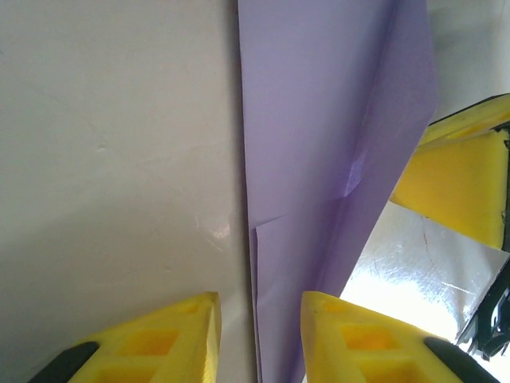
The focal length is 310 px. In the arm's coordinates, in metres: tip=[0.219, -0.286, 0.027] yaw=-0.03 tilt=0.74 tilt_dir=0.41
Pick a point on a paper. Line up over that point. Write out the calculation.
Paper: pixel (339, 79)
Spot straight below the gripper: (236, 293)
Offset right in the picture ≈ 0.045 m
Offset up in the picture ≈ 0.071 m
Picture right, in the arm's axes = (cos(yaw), sin(yaw)) = (cos(-0.03), sin(-0.03)) = (1.000, -0.030)
Picture up, in the arm's axes = (-sin(yaw), cos(yaw)) = (0.030, 1.000)
Move = offset right × picture right + offset up × picture up = 0.045 × (1.000, -0.030) + 0.071 × (0.030, 1.000) = (0.047, 0.070) m
Target = tip + move = (0.219, -0.286) + (0.047, 0.070) = (0.266, -0.216) m
Distance to move = √(0.047² + 0.070²) = 0.084 m
Already lined up (within 0.02 m)? 0.084 ≥ 0.02, so no
